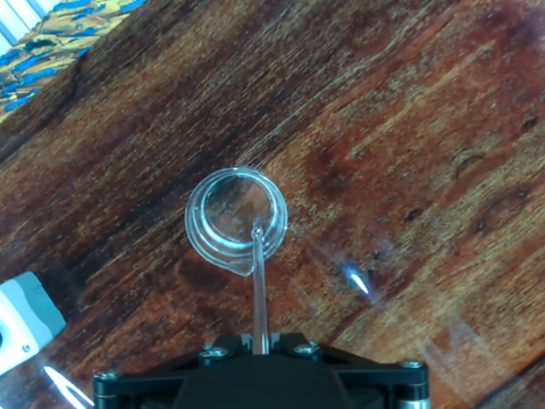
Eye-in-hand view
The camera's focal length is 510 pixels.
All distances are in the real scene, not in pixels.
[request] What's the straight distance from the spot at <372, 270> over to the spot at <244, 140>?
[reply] 194 mm
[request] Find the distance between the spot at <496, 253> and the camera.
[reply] 552 mm
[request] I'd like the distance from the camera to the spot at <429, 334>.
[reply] 557 mm
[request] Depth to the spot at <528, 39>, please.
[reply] 530 mm
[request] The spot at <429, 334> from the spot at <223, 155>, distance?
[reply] 294 mm
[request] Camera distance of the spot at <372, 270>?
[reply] 549 mm
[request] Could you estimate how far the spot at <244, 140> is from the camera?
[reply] 530 mm
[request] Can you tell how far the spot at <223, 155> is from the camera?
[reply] 530 mm
